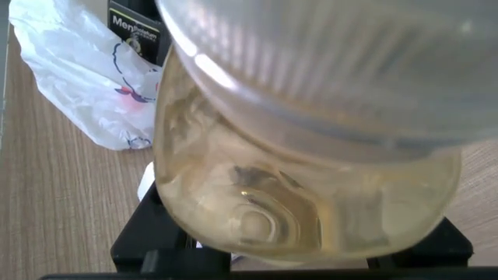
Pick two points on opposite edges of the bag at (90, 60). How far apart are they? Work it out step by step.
Real size ≈ 9.2 cm
Edges: (54, 105), (114, 33)
Size in the image = √((114 − 54)² + (105 − 33)²) = 94 px
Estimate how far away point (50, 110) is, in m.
0.24
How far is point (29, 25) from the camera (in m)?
0.23
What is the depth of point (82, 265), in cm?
18.2
